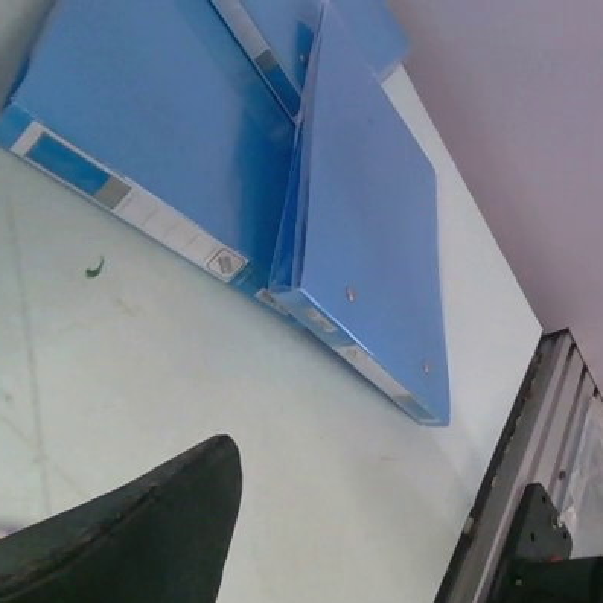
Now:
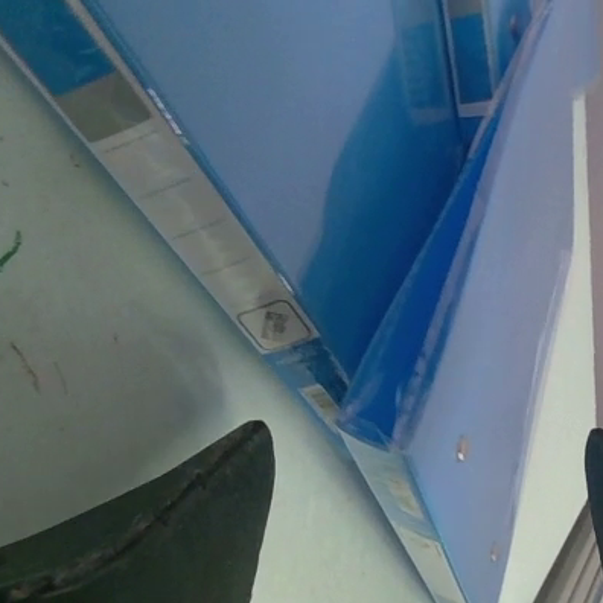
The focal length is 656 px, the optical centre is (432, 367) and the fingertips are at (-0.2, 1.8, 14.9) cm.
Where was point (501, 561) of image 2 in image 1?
[438, 372]
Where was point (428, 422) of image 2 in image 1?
[310, 274]
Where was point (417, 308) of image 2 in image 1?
[291, 218]
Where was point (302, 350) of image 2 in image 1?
[245, 272]
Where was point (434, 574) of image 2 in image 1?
[377, 376]
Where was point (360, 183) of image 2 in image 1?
[245, 182]
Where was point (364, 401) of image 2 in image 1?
[276, 276]
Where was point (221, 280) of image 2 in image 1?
[189, 251]
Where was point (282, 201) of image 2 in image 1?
[208, 203]
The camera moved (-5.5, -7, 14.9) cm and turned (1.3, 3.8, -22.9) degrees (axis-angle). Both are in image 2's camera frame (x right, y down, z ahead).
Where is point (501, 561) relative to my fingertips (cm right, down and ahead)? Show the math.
Same point in image 1: (438, 372)
Lens distortion: small
Without the rotation = (438, 372) rotated by (-1.3, -3.8, 22.9) degrees = (390, 380)
Shift in y = 380 − 561 = -181 px
Pixels from centre = 380 − 367 = 13 px
Depth = (focal length × move down − pixels from centre × move ahead) / shift = (656 × (-7) − 13 × 14.9) / (-181) = (-4592 − 193.7) / (-181) = -4785.7 / (-181) = 26.4 cm
Right of the camera = (x − centre x) × depth / focal length = (501 − 432) × 26.4 / 656 = 2.8 cm
Down from the camera = (y − centre y) × depth / focal length = (561 − 367) × 26.4 / 656 = 7.8 cm
Offset = (right, down, depth) − fingertips = (2.8, 7.8, 26.4) − (-0.2, 1.8, 14.9) = (3.0, 6.0, 11.5) cm
Between the fingers? no
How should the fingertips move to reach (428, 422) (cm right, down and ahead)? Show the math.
Same point in image 1: (310, 274)
Lens distortion: small
Without the rotation = (310, 274) rotated by (-1.3, -3.8, 22.9) degrees = (310, 239)
Shift in y = 239 − 422 = -183 px
Pixels from centre = 239 − 367 = -128 px
Depth = (focal length × move down − pixels from centre × move ahead) / shift = (656 × (-7) − (-128) × 14.9) / (-183) = (-4592 − (-1907.2)) / (-183) = -2684.8 / (-183) = 14.7 cm
Right of the camera = (x − centre x) × depth / focal length = (428 − 432) × 14.7 / 656 = -0.1 cm
Down from the camera = (y − centre y) × depth / focal length = (422 − 367) × 14.7 / 656 = 1.2 cm
Offset = (right, down, depth) − fingertips = (-0.1, 1.2, 14.7) − (-0.2, 1.8, 14.9) = (0.1, -0.6, -0.2) cm
Between the fingers? yes
